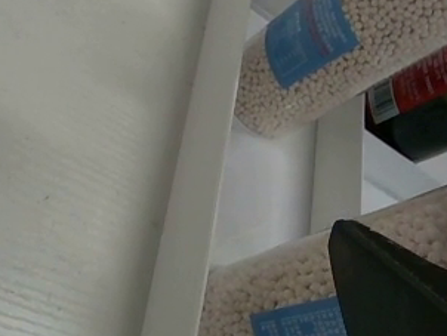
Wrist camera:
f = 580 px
What's the camera depth reading for the surface at (323,2)? Report lengths in centimetres. Round it. Just the number.
28
how much further is the surface at (121,123) than the surface at (401,300) from the cam
Report lengths in centimetres. Round it. Just the number.
18
Report the depth value at the surface at (413,121). Report lengths in centimetres. Round it. Just the number.
35
How far does the camera sit from the surface at (179,74)? Report lengths in centimetres. Round it. Just the number.
32
